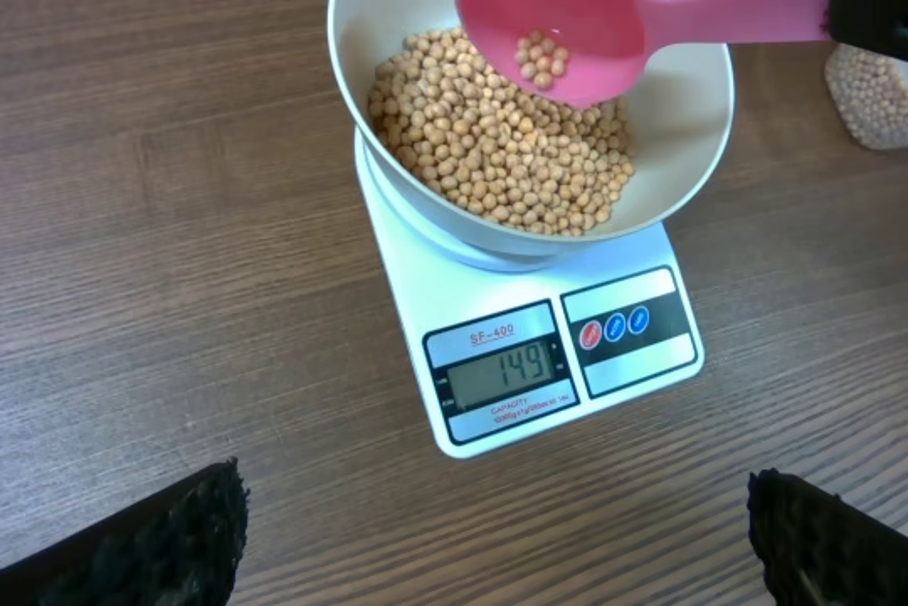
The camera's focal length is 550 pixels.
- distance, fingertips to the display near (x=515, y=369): 17cm.
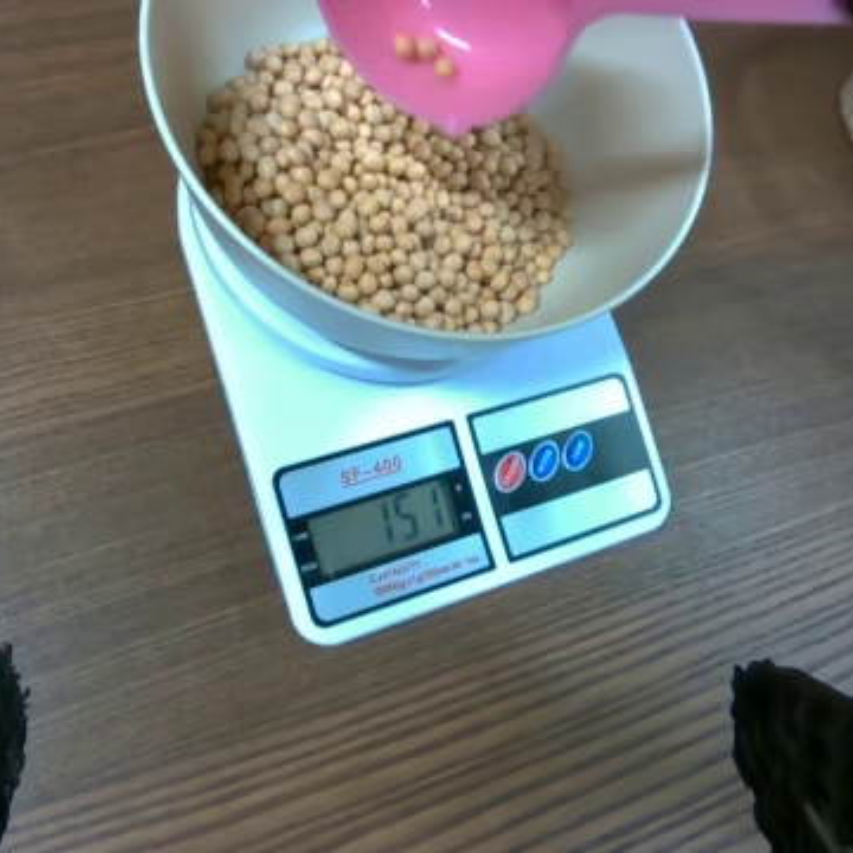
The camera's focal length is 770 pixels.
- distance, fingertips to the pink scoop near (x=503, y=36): 17cm.
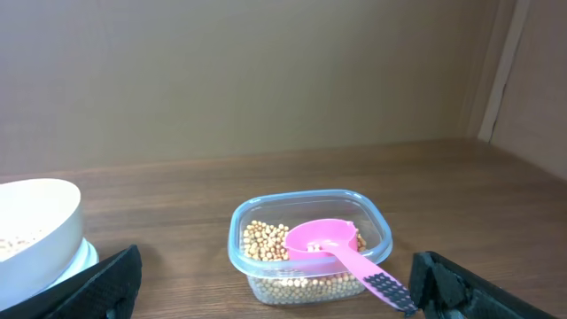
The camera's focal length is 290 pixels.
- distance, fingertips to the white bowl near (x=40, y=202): 38cm.
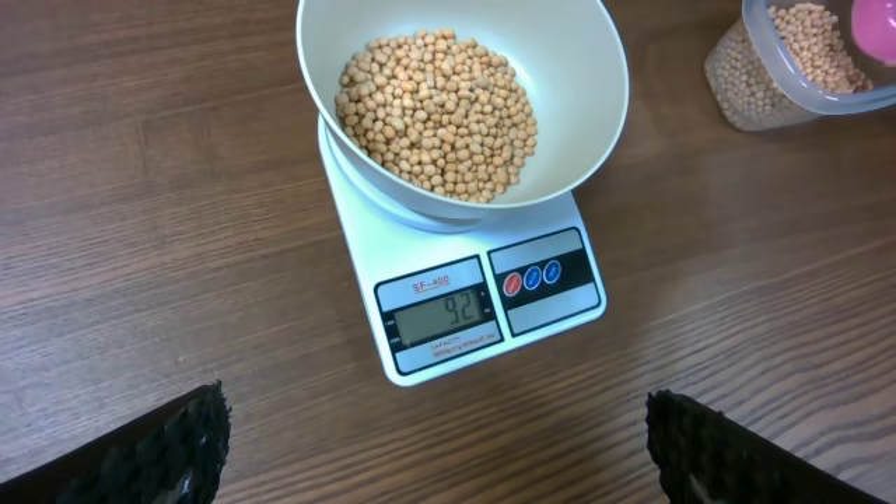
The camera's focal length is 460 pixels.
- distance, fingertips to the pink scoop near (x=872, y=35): 42cm.
